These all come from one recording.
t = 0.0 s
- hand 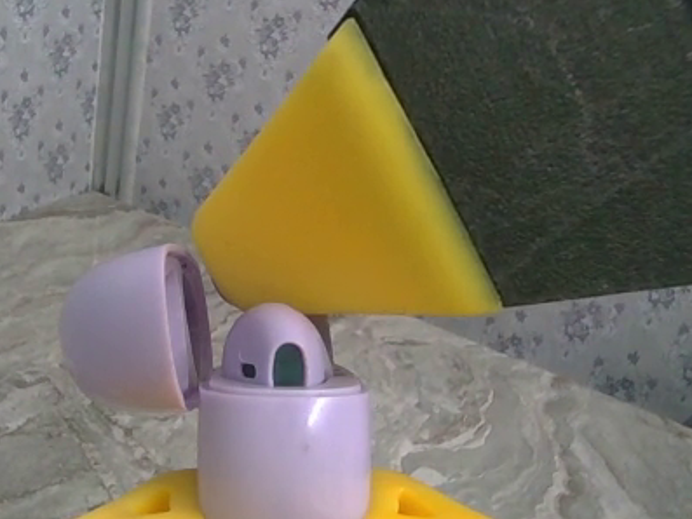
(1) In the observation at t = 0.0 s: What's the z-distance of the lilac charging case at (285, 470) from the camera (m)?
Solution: 0.070 metres
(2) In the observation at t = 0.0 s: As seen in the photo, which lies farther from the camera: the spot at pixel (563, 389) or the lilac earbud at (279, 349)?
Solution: the spot at pixel (563, 389)
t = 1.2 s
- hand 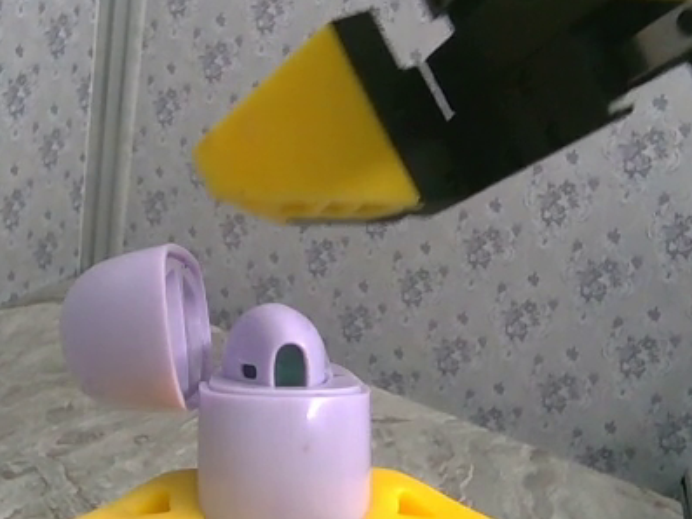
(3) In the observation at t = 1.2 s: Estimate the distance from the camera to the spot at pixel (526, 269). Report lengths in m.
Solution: 0.729 metres
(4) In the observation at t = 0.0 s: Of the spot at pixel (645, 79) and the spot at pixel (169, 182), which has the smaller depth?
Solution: the spot at pixel (645, 79)
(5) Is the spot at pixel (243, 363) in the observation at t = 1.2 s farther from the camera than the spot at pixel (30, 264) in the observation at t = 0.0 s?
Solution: no
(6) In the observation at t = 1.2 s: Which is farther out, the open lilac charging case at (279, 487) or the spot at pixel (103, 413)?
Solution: the spot at pixel (103, 413)
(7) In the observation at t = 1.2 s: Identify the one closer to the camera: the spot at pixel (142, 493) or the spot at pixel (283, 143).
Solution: the spot at pixel (142, 493)
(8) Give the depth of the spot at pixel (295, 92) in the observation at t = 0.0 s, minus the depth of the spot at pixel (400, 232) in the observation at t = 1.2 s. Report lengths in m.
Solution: -0.690 metres
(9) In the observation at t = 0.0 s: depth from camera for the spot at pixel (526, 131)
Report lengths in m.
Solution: 0.074 metres
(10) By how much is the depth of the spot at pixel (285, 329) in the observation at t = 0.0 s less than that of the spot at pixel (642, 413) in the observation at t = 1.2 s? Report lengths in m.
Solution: 0.650 metres
